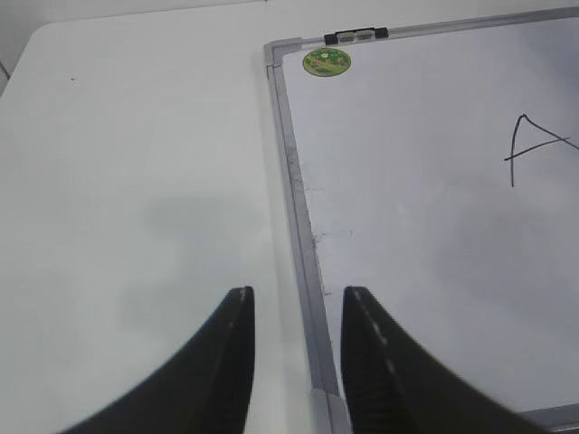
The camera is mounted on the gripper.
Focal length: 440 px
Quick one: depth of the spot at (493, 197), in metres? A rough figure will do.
0.38 m
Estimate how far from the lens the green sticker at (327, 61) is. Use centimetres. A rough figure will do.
51 cm
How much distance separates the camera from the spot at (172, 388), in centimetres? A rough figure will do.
7 cm
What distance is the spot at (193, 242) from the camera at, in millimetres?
370 mm
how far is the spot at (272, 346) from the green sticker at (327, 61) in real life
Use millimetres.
336 mm
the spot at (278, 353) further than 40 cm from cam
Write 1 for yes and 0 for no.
0
